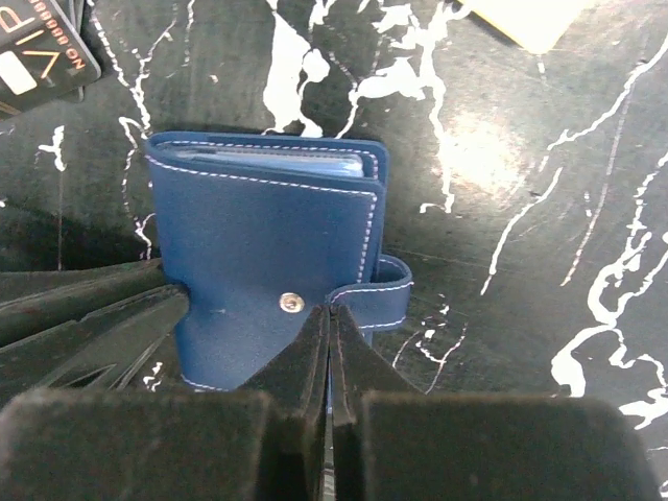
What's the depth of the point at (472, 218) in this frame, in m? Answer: About 0.157 meters.
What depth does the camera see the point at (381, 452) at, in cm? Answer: 3.1 centimeters from the camera.
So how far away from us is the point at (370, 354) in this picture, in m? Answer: Roughly 0.100 meters.
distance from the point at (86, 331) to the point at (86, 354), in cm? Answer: About 0.7 centimeters.
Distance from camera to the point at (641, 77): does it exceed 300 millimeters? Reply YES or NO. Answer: NO.
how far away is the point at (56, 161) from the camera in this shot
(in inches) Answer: It's about 6.1 inches away.
